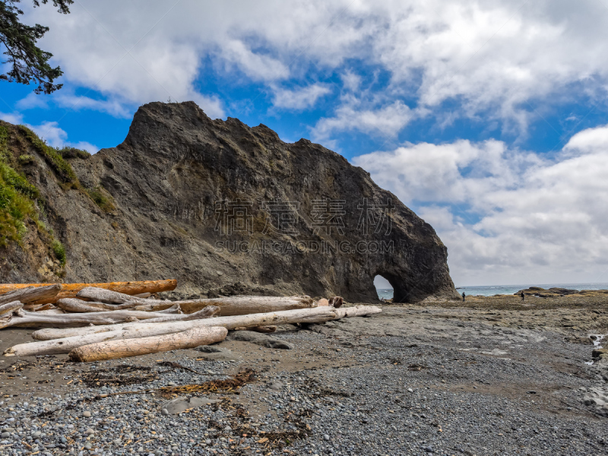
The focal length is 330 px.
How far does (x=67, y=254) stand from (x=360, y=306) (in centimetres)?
1290

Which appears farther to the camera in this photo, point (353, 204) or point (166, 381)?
point (353, 204)

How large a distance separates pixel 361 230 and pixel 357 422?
103 ft

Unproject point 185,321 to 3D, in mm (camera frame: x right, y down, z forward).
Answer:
(-2761, 2161, 7609)

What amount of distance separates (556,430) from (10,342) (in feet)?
27.8

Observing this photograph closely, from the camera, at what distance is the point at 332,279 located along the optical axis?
1233 inches

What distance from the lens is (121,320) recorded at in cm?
771

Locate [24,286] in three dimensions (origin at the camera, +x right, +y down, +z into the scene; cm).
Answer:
(-698, 145, 819)

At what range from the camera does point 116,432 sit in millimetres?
3035

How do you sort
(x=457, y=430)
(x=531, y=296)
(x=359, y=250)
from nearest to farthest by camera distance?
(x=457, y=430), (x=359, y=250), (x=531, y=296)

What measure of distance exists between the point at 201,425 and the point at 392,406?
243cm

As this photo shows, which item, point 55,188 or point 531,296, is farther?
point 531,296

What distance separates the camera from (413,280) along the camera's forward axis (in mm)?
35281

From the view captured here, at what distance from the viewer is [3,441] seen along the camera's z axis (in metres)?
2.72

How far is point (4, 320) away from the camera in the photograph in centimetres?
650

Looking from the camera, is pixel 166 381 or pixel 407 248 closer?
pixel 166 381

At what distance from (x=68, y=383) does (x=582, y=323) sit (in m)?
17.9

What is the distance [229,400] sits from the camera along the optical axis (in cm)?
404

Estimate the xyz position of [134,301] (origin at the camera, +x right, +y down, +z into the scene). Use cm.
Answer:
(-497, 216, 964)

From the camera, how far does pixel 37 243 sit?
11758 mm

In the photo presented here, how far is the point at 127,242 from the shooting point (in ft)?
65.8

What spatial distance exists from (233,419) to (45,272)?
11.6 meters

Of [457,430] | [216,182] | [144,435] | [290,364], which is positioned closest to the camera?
[144,435]
